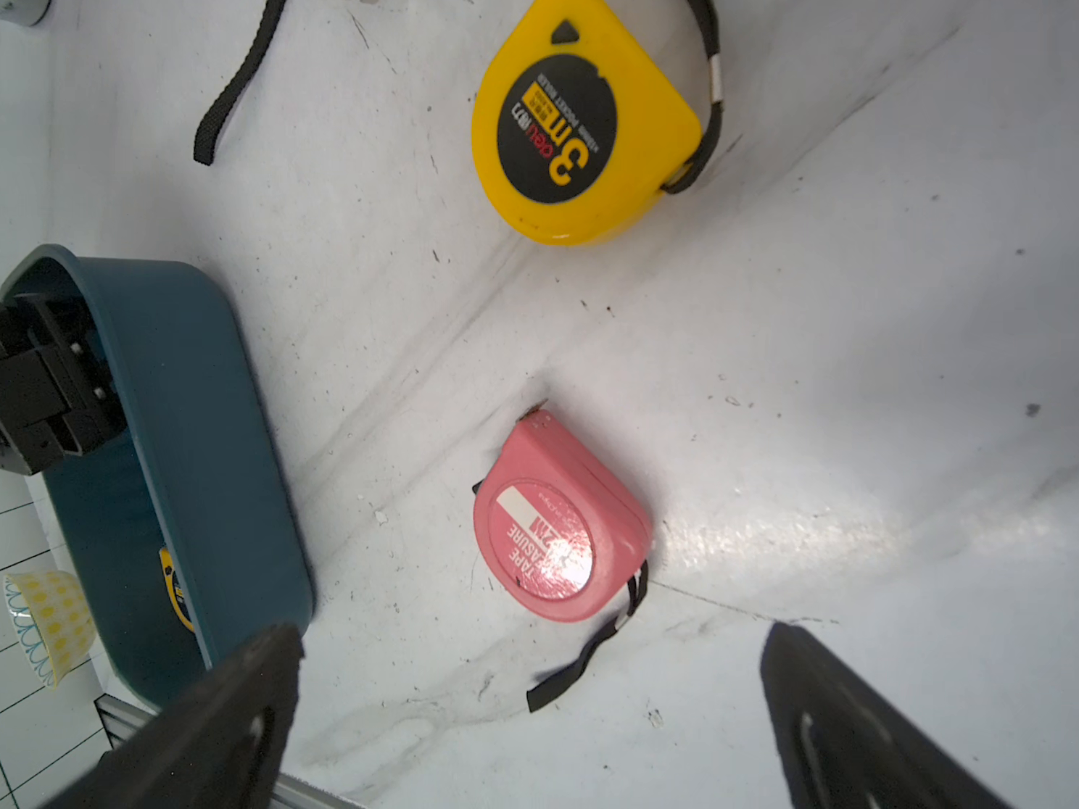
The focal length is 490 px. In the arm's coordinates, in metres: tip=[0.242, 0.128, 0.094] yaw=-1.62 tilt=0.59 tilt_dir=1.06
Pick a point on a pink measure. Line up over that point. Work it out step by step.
Pink measure: pixel (559, 519)
Spot straight below the gripper: (659, 487)
Offset right in the image ≈ -0.028 m
Offset up in the image ≈ -0.009 m
Image right, in the arm's axes = (cos(yaw), sin(yaw)) = (cos(-1.62), sin(-1.62)) = (-0.049, -0.999)
Image up, in the arm's axes = (-sin(yaw), cos(yaw)) = (0.999, -0.049)
Move = offset right × image right + offset up × image up = -0.028 × (-0.049, -0.999) + (-0.009) × (0.999, -0.049) = (-0.008, 0.028) m
Goal = tip + move = (0.242, 0.128) + (-0.008, 0.028) = (0.234, 0.156) m
Distance to move = √((-0.008)² + 0.028²) = 0.029 m
Already lined up (within 0.02 m)? 0.029 ≥ 0.02, so no
